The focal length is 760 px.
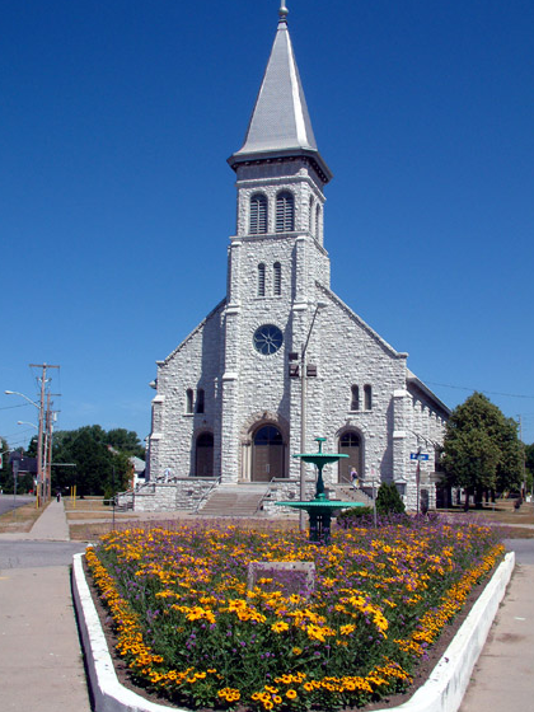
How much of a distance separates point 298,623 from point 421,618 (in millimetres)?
2590

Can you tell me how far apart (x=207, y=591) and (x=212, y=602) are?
1.00m

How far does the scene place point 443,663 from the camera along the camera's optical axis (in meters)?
7.28

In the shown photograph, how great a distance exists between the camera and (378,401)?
42.0 meters

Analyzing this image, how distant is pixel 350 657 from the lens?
6589 millimetres

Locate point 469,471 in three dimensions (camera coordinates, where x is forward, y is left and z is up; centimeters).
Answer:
(4965, -1322, -750)

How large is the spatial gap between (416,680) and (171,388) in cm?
3965

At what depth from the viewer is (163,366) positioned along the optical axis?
46.5 meters

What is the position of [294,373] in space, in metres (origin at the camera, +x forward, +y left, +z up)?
(41.28, -1.48, -0.93)

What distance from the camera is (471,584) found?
12.1 metres

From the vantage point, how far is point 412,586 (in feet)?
29.2

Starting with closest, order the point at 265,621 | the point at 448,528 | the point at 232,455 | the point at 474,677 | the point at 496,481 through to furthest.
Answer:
1. the point at 265,621
2. the point at 474,677
3. the point at 448,528
4. the point at 232,455
5. the point at 496,481

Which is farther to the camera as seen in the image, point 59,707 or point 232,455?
point 232,455

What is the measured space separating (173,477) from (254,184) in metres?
17.7

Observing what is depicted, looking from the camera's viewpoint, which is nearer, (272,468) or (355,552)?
(355,552)

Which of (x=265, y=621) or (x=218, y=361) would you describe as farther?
(x=218, y=361)

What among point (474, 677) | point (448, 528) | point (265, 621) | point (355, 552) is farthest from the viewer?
point (448, 528)

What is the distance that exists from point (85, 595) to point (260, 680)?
231 inches

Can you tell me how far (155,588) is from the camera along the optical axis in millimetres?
9751

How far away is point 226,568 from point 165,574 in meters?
1.44

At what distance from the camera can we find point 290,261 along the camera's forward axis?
43778 millimetres

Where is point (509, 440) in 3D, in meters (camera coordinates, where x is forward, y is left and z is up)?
(55.03, -17.50, -6.11)

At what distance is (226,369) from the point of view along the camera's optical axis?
143 ft
